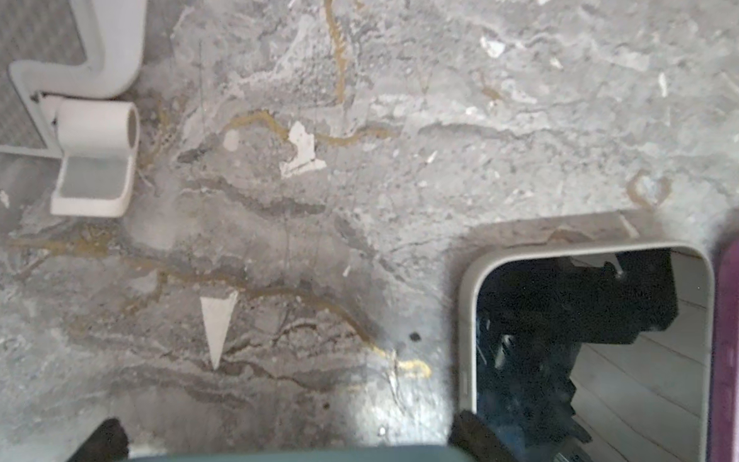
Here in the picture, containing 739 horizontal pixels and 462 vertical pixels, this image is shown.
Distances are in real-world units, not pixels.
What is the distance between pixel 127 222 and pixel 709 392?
0.175 m

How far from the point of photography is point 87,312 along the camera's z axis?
100mm

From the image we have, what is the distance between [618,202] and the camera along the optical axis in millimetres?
143

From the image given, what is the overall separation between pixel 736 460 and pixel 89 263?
195 mm

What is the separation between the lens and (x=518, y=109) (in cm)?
12.9

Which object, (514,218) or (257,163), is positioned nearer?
(257,163)

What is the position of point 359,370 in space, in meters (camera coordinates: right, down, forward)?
(-0.004, 0.037, 0.125)

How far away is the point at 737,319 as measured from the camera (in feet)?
0.488

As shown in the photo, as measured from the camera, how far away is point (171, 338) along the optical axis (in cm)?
10.8

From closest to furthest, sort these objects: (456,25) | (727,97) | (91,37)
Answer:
(91,37), (456,25), (727,97)

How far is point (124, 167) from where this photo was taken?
9.1 centimetres

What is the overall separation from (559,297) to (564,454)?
0.043 metres

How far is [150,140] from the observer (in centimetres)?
9.9

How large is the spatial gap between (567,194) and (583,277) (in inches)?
0.90

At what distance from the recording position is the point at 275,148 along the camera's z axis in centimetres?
10.9

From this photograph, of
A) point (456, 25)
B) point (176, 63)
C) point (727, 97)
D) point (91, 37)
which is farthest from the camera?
point (727, 97)

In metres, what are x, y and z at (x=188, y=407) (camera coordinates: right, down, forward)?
(-0.050, 0.045, 0.112)

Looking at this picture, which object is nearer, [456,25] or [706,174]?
[456,25]

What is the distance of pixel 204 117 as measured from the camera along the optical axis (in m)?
0.103

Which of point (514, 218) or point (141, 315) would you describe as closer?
point (141, 315)

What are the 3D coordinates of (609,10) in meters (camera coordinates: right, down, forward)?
(0.066, -0.059, 0.133)

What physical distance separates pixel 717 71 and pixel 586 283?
0.074 m

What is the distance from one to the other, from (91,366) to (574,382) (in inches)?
5.21
